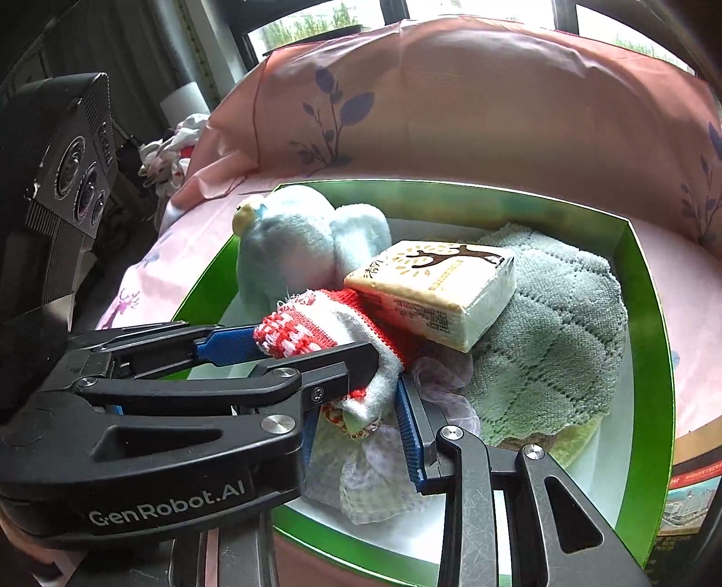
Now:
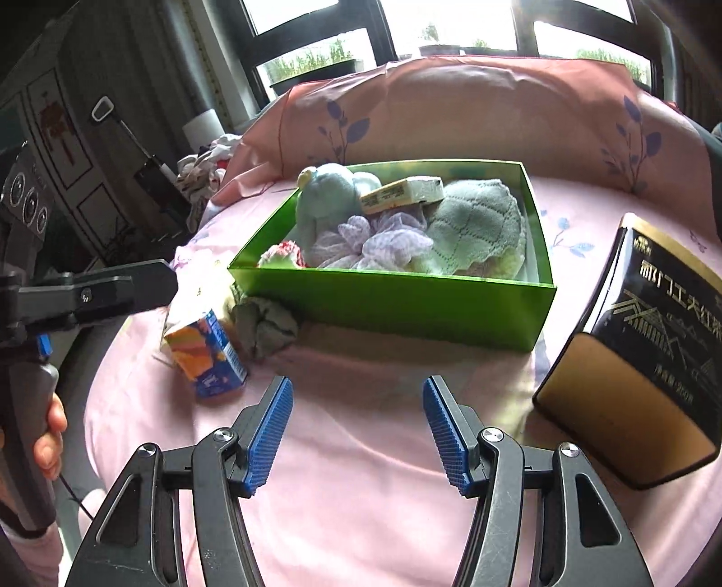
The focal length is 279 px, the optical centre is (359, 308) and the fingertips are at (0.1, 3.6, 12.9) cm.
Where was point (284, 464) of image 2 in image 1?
out of view
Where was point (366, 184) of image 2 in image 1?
[359, 231]
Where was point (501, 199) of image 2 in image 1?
[608, 311]
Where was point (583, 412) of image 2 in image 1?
out of view
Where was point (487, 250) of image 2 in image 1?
[565, 417]
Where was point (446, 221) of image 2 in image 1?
[510, 356]
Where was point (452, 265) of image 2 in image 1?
[501, 431]
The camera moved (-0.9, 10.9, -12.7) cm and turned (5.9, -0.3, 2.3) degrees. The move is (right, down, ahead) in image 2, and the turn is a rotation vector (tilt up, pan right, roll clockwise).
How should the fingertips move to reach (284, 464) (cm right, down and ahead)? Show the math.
In image 1: out of view, so can't triangulate
Depth by eye ≈ 17.5 cm
Right of the camera ≈ -5.4 cm
Down from the camera ≈ 11.3 cm
Offset = (right, down, depth) - fingertips = (-5.4, 11.3, 17.5) - (0.1, 3.6, 12.9) = (-5.5, 7.7, 4.6) cm
Between the fingers? no
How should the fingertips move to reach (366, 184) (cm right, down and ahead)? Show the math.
In image 1: (359, 231)
Lens distortion: too large to triangulate
Depth by eye ≈ 28.3 cm
Right of the camera ≈ 0.8 cm
Down from the camera ≈ -13.6 cm
Offset = (right, down, depth) - fingertips = (0.8, -13.6, 28.3) - (0.1, 3.6, 12.9) = (0.7, -17.2, 15.4) cm
Between the fingers? no
